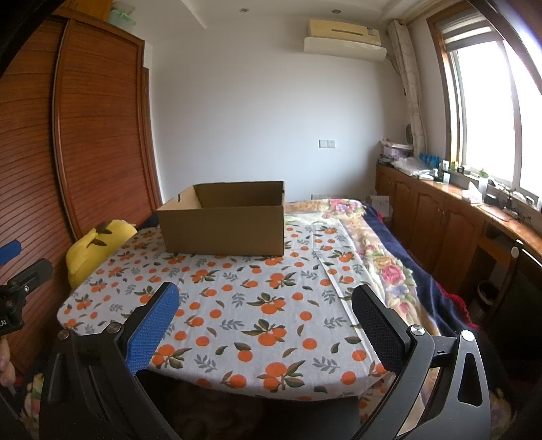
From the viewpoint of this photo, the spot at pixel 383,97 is 1.739 m away.
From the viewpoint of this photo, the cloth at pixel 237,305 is 0.343 m away.
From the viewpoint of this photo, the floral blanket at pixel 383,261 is 0.821 m away.
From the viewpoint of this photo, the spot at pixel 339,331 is 0.273 m away.
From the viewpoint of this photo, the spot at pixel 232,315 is 0.319 m away.
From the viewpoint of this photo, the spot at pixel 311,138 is 2.021 m away.
